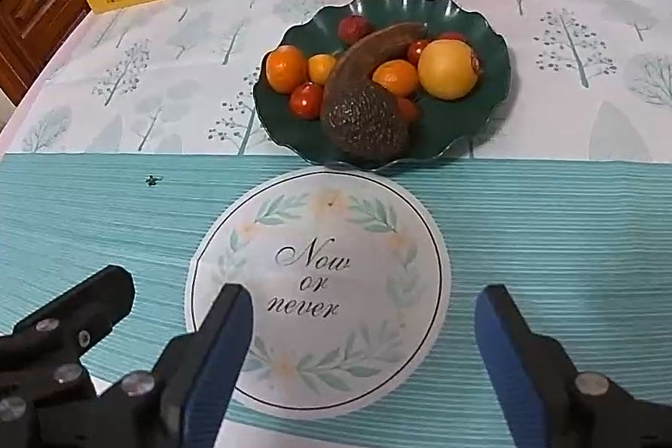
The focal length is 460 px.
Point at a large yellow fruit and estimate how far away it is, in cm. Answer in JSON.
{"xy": [447, 70], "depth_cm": 37.6}
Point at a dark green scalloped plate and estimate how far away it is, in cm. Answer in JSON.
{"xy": [443, 125], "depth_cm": 38.8}
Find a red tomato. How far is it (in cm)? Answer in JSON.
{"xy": [309, 98], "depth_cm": 40.5}
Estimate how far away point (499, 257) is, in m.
0.32
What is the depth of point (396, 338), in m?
0.29
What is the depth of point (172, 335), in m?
0.32
